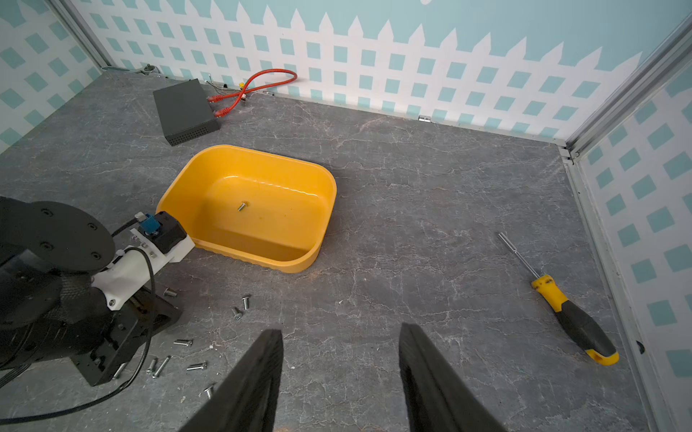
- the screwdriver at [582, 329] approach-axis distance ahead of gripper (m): 0.153
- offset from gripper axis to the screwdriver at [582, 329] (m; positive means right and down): [0.308, 0.179]
